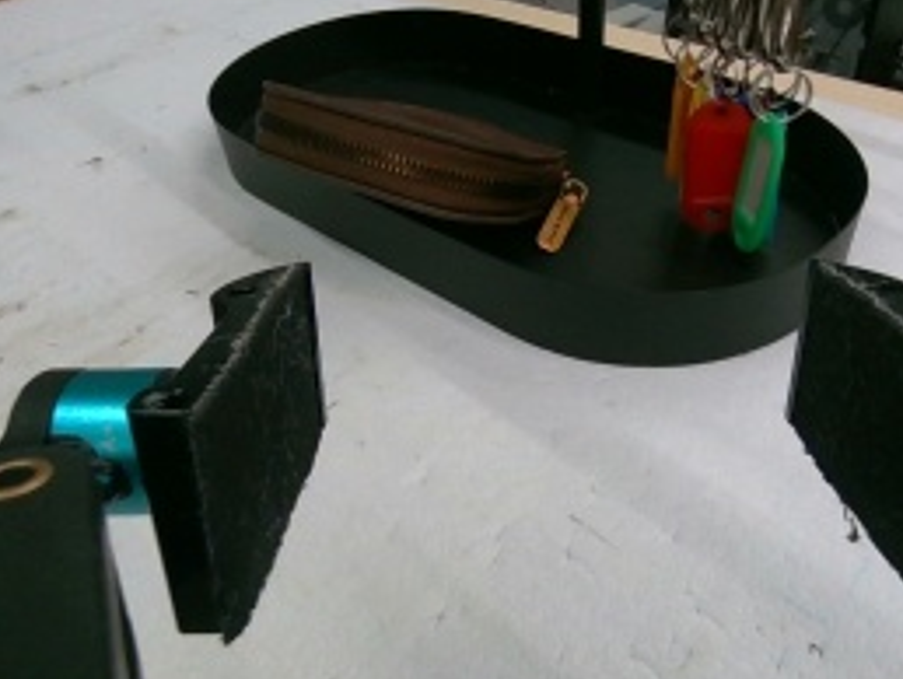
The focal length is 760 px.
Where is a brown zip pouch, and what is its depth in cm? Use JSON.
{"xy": [439, 162], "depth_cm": 25.5}
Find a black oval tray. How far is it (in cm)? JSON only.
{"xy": [649, 295], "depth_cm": 21.8}
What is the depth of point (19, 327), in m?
0.27
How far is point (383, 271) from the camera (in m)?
0.28
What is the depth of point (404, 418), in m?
0.23
